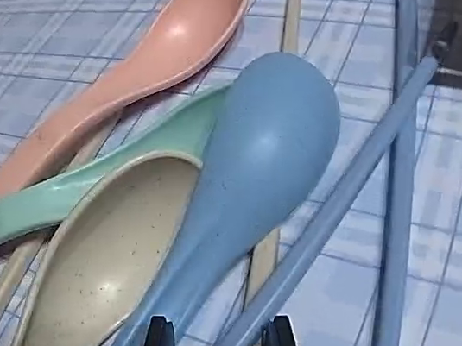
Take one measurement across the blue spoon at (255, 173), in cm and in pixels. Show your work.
Actual size ≈ 8.6 cm
Edge pixels: (181, 333), (308, 62)
Size in the image = √((308 - 181)² + (333 - 62)²) = 299 px
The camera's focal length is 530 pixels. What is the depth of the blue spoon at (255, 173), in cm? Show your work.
Depth = focal length × actual size / size in the image = 530 × 8.6 / 299 = 15.2 cm
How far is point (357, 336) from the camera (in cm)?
12.8
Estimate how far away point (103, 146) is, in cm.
19.6
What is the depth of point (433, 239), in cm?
13.7
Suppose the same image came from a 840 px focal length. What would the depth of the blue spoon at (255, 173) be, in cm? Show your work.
Depth = focal length × actual size / size in the image = 840 × 8.6 / 299 = 24.2 cm
